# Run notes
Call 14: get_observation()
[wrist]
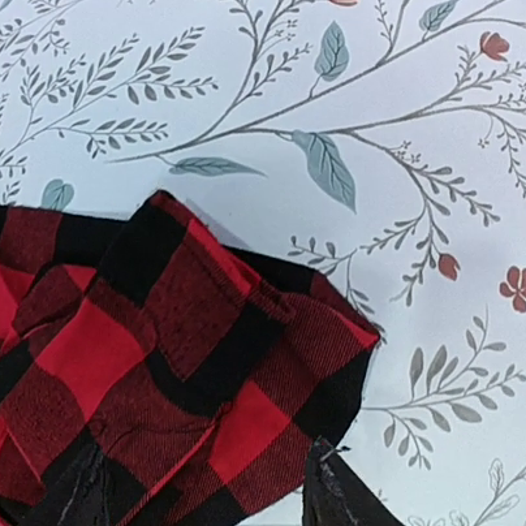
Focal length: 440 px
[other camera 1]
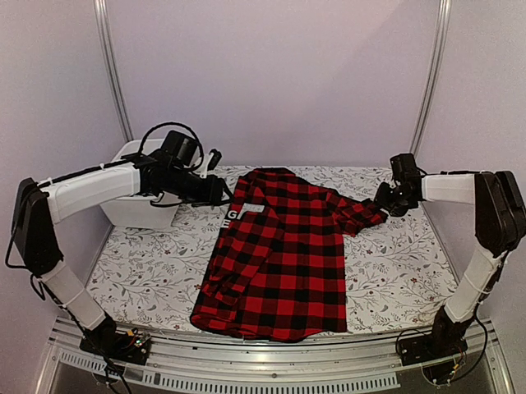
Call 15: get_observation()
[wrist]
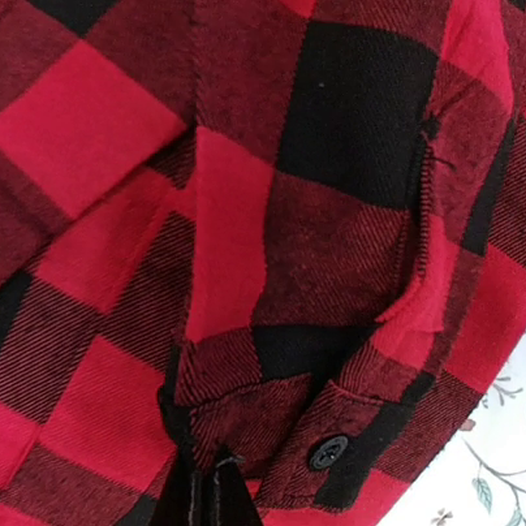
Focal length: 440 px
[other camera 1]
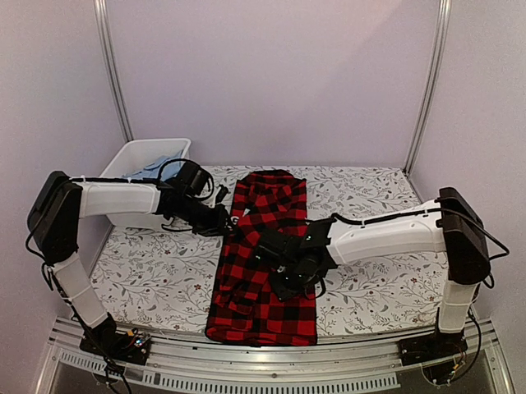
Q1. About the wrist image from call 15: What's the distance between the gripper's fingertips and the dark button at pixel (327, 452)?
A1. The gap is 1.2 inches.

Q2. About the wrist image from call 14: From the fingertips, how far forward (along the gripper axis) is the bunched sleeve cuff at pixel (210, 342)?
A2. Around 2.0 inches to go.

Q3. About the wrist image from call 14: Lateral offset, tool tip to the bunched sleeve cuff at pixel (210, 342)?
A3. Around 0.1 inches right.

